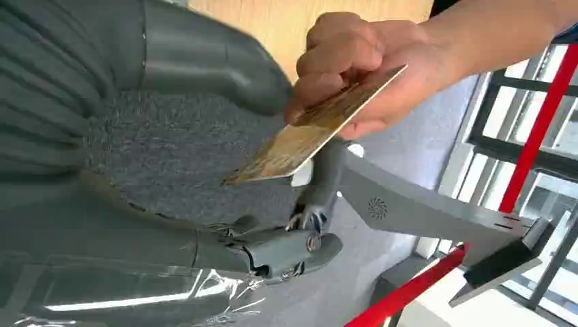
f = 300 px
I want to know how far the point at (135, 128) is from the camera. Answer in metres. 0.982 m
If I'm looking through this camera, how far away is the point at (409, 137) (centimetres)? 232.6 cm
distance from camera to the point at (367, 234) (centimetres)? 246.1 cm
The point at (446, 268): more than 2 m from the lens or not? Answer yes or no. no
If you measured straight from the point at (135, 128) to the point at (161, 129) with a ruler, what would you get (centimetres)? 8.8 cm
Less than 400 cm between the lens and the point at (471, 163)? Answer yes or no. yes
